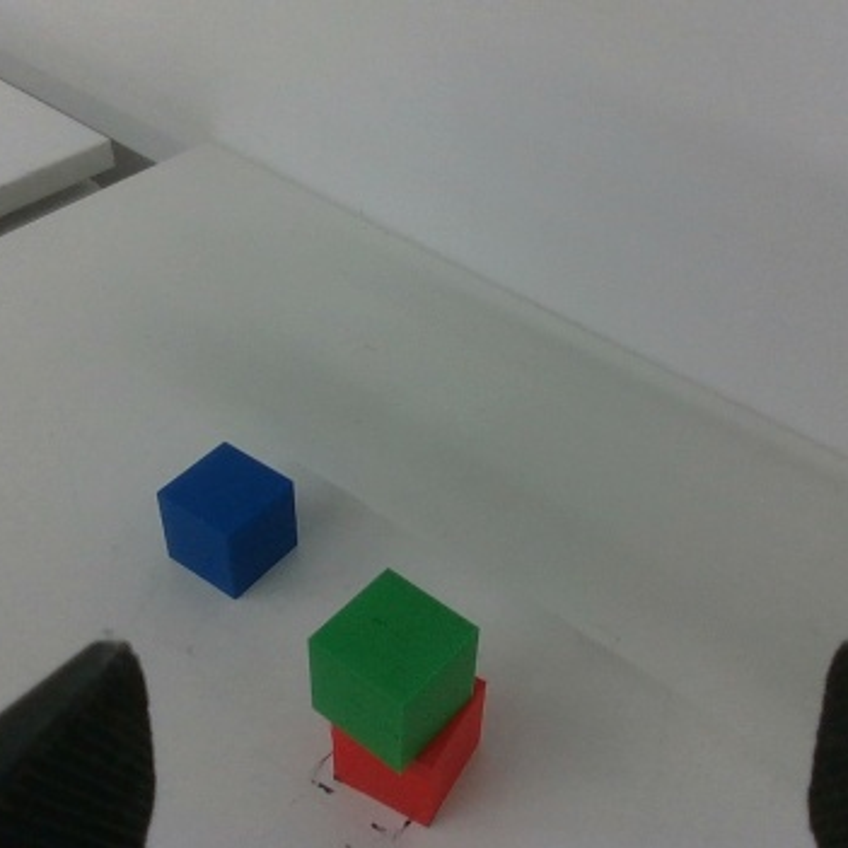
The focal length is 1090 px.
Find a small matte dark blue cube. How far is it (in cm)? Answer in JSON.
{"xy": [225, 506], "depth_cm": 54.8}
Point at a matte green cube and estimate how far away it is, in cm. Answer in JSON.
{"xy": [392, 651], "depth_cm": 43.3}
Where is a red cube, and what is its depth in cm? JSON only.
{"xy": [414, 788], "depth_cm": 47.0}
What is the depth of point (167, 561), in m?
0.589
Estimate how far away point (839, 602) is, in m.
0.592
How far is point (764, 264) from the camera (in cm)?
63.7
